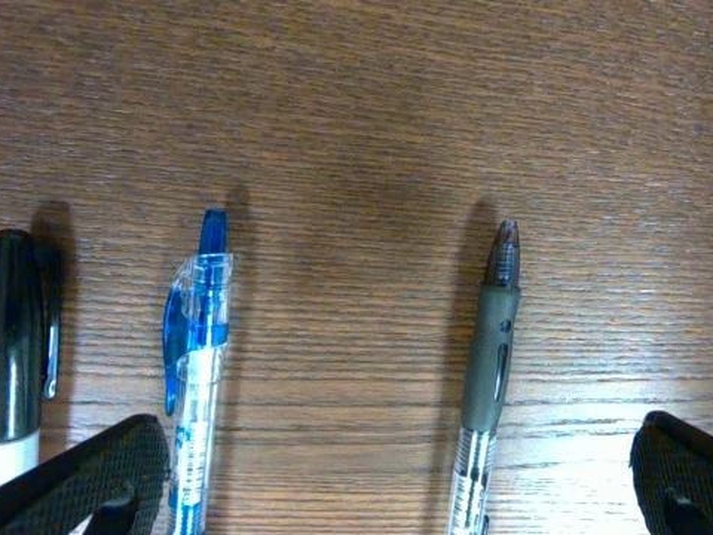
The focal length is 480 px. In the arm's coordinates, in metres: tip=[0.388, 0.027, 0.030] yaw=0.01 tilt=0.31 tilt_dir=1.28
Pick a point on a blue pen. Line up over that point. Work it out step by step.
Blue pen: at (198, 370)
Spot straight below the gripper: (390, 366)
Offset right in the picture ≈ -0.049 m
Offset up in the picture ≈ 0.004 m
Picture right, in the arm's axes = (cos(yaw), sin(yaw)) = (cos(0.01), sin(0.01)) = (1.000, 0.010)
Picture up, in the arm's axes = (-sin(yaw), cos(yaw)) = (-0.010, 1.000)
Move = offset right × picture right + offset up × picture up = -0.049 × (1.000, 0.010) + 0.004 × (-0.010, 1.000) = (-0.049, 0.004) m
New position = tip + move = (0.388, 0.027) + (-0.049, 0.004) = (0.339, 0.031) m
Length of the move = √((-0.049)² + 0.004²) = 0.049 m
Lined up already (within 0.02 m)? 0.049 ≥ 0.02, so no
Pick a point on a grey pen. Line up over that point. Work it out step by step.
Grey pen: at (493, 342)
Spot straight below the gripper: (390, 366)
Offset right in the picture ≈ 0.026 m
Offset up in the picture ≈ 0.010 m
Picture right, in the arm's axes = (cos(yaw), sin(yaw)) = (cos(0.01), sin(0.01)) = (1.000, 0.010)
Picture up, in the arm's axes = (-sin(yaw), cos(yaw)) = (-0.010, 1.000)
Move = offset right × picture right + offset up × picture up = 0.026 × (1.000, 0.010) + 0.010 × (-0.010, 1.000) = (0.026, 0.010) m
New position = tip + move = (0.388, 0.027) + (0.026, 0.010) = (0.414, 0.037) m
Length of the move = √(0.026² + 0.010²) = 0.028 m
Lined up already (within 0.02 m)? 0.028 ≥ 0.02, so no
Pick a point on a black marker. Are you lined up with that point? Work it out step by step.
Black marker: at (6, 342)
Spot straight below the gripper: (390, 366)
Offset right in the picture ≈ -0.090 m
Offset up in the picture ≈ 0.013 m
Picture right, in the arm's axes = (cos(yaw), sin(yaw)) = (cos(0.01), sin(0.01)) = (1.000, 0.010)
Picture up, in the arm's axes = (-sin(yaw), cos(yaw)) = (-0.010, 1.000)
Move = offset right × picture right + offset up × picture up = -0.090 × (1.000, 0.010) + 0.013 × (-0.010, 1.000) = (-0.090, 0.012) m
New position = tip + move = (0.388, 0.027) + (-0.090, 0.012) = (0.298, 0.039) m
Length of the move = √((-0.090)² + 0.012²) = 0.091 m
Lined up (within 0.02 m)? 0.091 ≥ 0.02, so no
